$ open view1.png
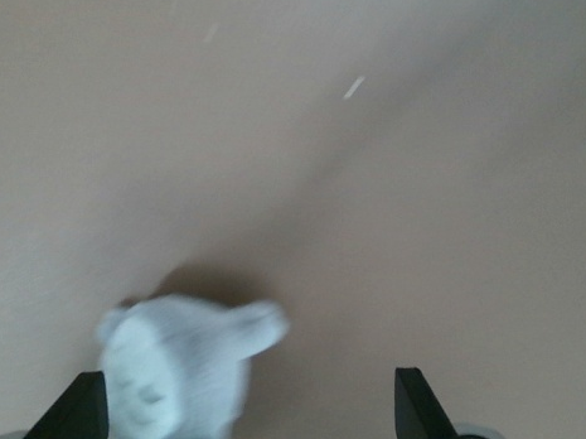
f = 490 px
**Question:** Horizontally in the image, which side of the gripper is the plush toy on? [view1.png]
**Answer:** left

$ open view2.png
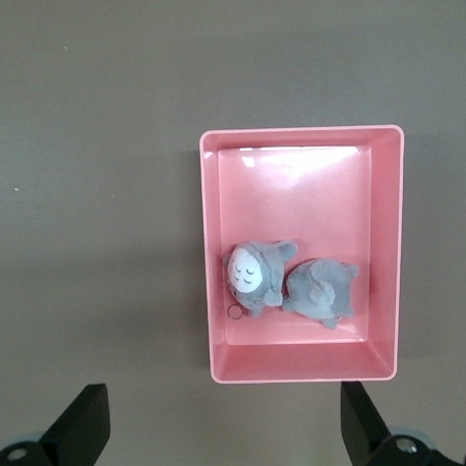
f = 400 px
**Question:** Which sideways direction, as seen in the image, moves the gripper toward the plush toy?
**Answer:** right

